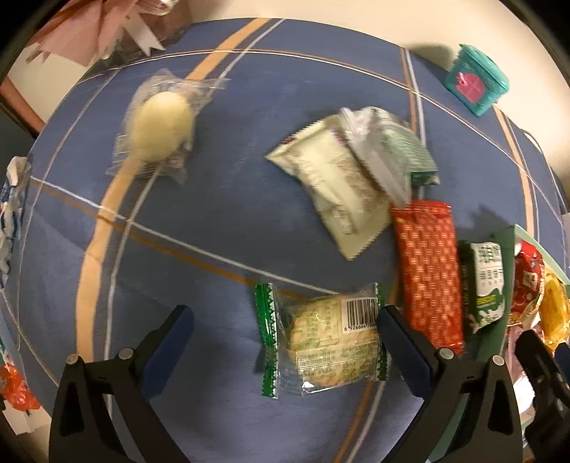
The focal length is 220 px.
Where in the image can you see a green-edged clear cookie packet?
[322, 337]

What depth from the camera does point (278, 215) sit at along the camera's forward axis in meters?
0.136

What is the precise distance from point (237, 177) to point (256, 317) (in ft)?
0.299

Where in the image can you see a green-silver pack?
(390, 151)

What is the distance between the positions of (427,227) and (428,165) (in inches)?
1.67

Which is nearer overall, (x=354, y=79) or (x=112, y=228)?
(x=112, y=228)

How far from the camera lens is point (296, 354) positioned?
102mm

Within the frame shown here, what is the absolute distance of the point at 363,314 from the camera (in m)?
0.107

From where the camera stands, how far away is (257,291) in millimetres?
125

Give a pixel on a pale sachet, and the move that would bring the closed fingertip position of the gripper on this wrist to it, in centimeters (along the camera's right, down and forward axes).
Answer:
(338,192), offset (3.2, -6.5, -0.8)

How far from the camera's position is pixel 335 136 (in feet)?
0.422

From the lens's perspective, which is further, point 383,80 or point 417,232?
point 383,80

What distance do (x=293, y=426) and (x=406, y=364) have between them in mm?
90

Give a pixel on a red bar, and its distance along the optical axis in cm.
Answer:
(429, 271), 11.8 cm

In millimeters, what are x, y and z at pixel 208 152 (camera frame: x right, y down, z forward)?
(-56, -68, 146)

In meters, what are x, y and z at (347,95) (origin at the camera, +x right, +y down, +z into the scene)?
(0.058, -0.136, 0.160)

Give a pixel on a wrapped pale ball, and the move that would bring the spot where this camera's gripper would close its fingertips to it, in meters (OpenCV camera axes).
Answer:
(160, 130), offset (-0.083, -0.112, -0.014)

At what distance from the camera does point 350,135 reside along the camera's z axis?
11.9 cm

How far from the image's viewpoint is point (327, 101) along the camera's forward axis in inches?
6.20

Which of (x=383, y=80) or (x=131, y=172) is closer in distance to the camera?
(x=131, y=172)

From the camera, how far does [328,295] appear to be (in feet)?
0.417

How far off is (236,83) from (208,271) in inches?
6.80

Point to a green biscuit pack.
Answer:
[486, 285]
